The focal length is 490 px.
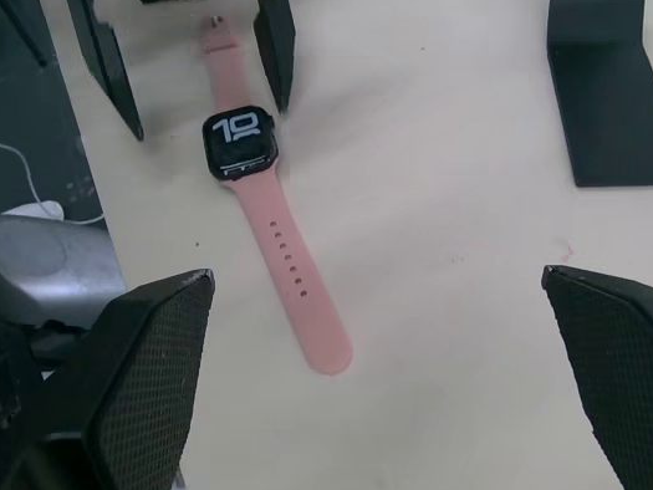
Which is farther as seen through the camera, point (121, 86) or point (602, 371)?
point (121, 86)

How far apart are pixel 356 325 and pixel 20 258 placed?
0.288m

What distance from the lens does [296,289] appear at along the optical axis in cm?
20.8

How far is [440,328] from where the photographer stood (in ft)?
0.640

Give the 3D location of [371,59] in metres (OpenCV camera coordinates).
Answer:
(0.025, -0.101, 0.264)

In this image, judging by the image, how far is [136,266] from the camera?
219 millimetres

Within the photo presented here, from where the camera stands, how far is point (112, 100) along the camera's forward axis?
0.221m

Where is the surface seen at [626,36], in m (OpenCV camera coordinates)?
(0.161, -0.112, 0.256)

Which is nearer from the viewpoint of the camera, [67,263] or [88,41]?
[88,41]

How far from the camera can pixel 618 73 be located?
24.8cm

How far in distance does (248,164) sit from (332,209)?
4.6 centimetres

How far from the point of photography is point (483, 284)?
0.202 meters

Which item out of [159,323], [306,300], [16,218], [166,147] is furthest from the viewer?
[16,218]

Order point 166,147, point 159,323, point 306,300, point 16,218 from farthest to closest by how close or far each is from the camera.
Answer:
point 16,218 > point 166,147 > point 306,300 > point 159,323

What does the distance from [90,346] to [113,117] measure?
223 millimetres

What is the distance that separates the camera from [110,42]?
218mm

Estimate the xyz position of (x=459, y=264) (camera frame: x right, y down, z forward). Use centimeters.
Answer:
(5.6, 0.8, 20.7)

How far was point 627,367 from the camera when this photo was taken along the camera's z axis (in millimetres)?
75

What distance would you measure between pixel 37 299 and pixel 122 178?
7.10 inches

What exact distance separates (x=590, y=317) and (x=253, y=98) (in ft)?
0.693

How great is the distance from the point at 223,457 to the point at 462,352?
98mm

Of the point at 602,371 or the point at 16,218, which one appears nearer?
the point at 602,371

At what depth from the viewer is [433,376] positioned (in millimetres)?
187
